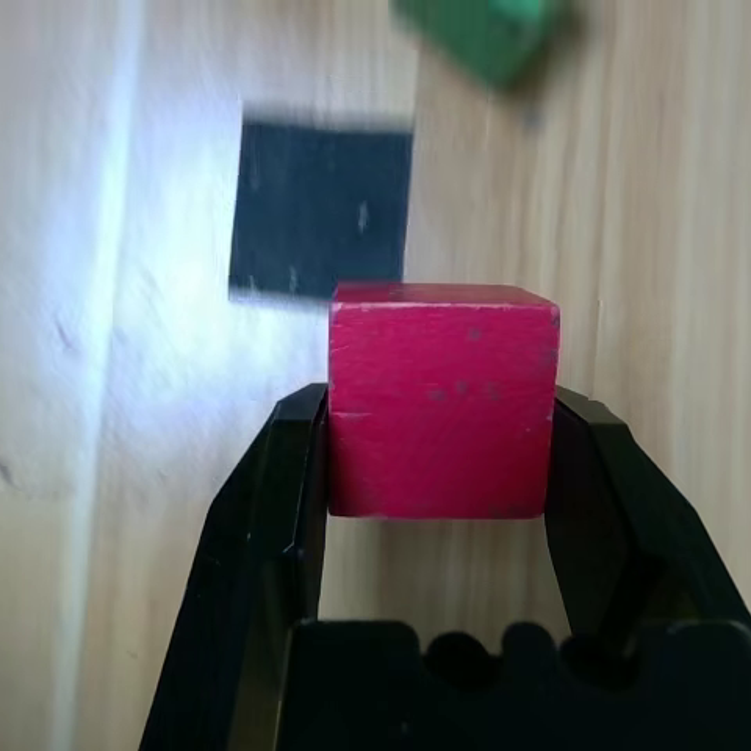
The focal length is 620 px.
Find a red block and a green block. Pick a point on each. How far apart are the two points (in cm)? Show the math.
Red block: pixel (441, 368), depth ≈ 10.9 cm
Green block: pixel (493, 38), depth ≈ 16.2 cm
Difference in the image plane ≈ 8.9 cm
Depth difference = 16.2 − 10.9 = 5.3 cm
Distance = √(difference in the image plane² + depth difference²) = √(8.9² + 5.3²) = 10.4 cm
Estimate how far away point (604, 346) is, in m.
0.179
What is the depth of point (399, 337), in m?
0.108
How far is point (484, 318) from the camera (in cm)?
10.7
